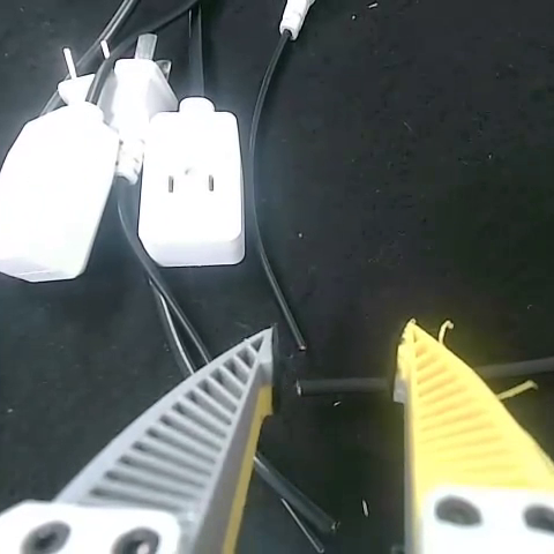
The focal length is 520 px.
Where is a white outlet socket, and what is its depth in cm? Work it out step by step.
Pixel: (194, 178)
Endpoints: (191, 97), (191, 266)
Span in the image = 266 - 97 = 169 px
Physical span ≈ 5.8 cm
Depth = focal length * physical span / span in the image = 520 * 5.8 / 169 = 17.8 cm
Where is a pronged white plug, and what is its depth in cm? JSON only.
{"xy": [46, 196], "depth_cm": 15.3}
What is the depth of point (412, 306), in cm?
17.9
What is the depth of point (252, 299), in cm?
17.6
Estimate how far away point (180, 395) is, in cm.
10.5
